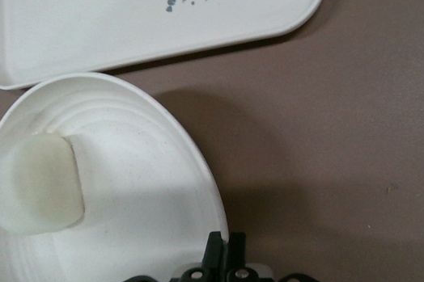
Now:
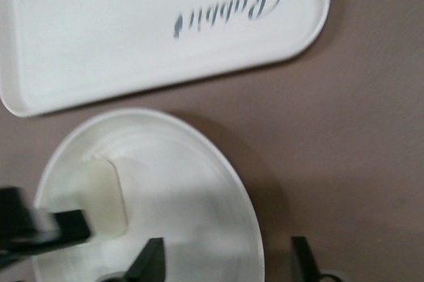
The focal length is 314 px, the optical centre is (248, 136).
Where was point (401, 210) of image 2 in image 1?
[395, 195]
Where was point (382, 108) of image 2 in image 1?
[379, 88]
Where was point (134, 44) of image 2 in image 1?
[126, 17]
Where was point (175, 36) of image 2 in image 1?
[168, 10]
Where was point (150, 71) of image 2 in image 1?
[141, 45]
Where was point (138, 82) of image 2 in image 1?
[128, 57]
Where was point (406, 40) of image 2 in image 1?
[407, 18]
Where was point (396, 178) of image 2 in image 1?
[390, 161]
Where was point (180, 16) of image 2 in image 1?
out of view
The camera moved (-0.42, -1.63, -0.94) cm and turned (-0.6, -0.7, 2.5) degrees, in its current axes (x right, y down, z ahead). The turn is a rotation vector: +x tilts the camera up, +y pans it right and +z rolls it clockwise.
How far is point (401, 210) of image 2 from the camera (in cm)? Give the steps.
In image 1: (395, 195)
Lens distortion: small
With the camera's turn undone = (395, 195) rotated by (0.6, 0.7, -2.5) degrees = (402, 185)
Parallax in y = 185 - 210 = -25 px
Pixels from centre = 185 - 136 = 49 px
Depth = (focal length * move down - pixels from centre * move ahead) / parallax = (314 * (-1.63) - 49 * (-0.94)) / (-25) = (-511.82 - (-46.06)) / (-25) = -465.76 / (-25) = 18.6 cm
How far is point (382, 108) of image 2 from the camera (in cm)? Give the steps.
In image 1: (379, 88)
Lens distortion: small
With the camera's turn undone = (379, 88) rotated by (0.6, 0.7, -2.5) degrees = (381, 79)
Parallax in y = 79 - 108 = -29 px
Pixels from centre = 79 - 136 = -57 px
Depth = (focal length * move down - pixels from centre * move ahead) / parallax = (314 * (-1.63) - (-57) * (-0.94)) / (-29) = (-511.82 - 53.58) / (-29) = -565.4 / (-29) = 19.5 cm
